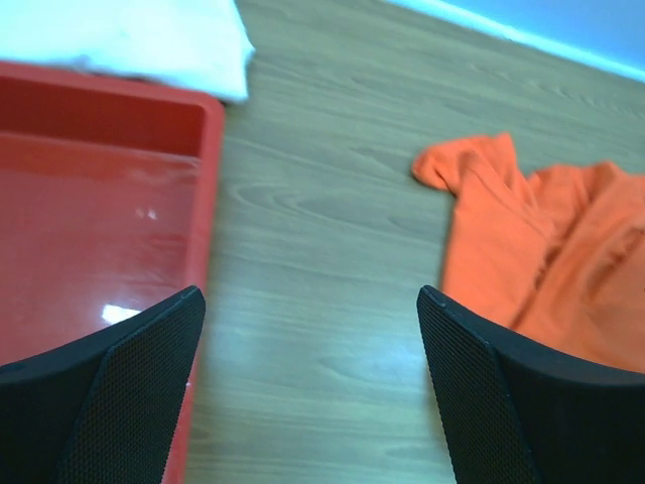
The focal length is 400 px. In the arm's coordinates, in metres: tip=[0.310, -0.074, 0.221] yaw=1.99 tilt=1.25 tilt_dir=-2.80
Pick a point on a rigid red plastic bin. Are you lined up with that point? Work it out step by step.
Rigid red plastic bin: pixel (108, 160)
Going straight down, the gripper lands at: (263, 352)
Offset right in the image ≈ -0.148 m
Offset up in the image ≈ 0.164 m
Image right, in the arm's axes = (cos(yaw), sin(yaw)) = (cos(1.99), sin(1.99)) = (-0.407, 0.913)
Image up, in the arm's axes = (-sin(yaw), cos(yaw)) = (-0.913, -0.407)
Move = offset right × image right + offset up × image up = -0.148 × (-0.407, 0.913) + 0.164 × (-0.913, -0.407) = (-0.089, -0.202) m
New position = tip + move = (0.310, -0.074) + (-0.089, -0.202) = (0.221, -0.276) m
Length of the move = √((-0.089)² + (-0.202)²) = 0.221 m
Lined up (within 0.02 m)? 0.221 ≥ 0.02, so no
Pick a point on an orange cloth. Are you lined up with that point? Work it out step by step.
Orange cloth: pixel (545, 254)
Going straight down, the gripper lands at: (263, 352)
Offset right in the image ≈ 0.285 m
Offset up in the image ≈ 0.102 m
Image right, in the arm's axes = (cos(yaw), sin(yaw)) = (cos(1.99), sin(1.99)) = (-0.407, 0.913)
Image up, in the arm's axes = (-sin(yaw), cos(yaw)) = (-0.913, -0.407)
Move = offset right × image right + offset up × image up = 0.285 × (-0.407, 0.913) + 0.102 × (-0.913, -0.407) = (-0.209, 0.219) m
New position = tip + move = (0.310, -0.074) + (-0.209, 0.219) = (0.101, 0.145) m
Length of the move = √((-0.209)² + 0.219²) = 0.303 m
Lined up (within 0.02 m)? 0.303 ≥ 0.02, so no
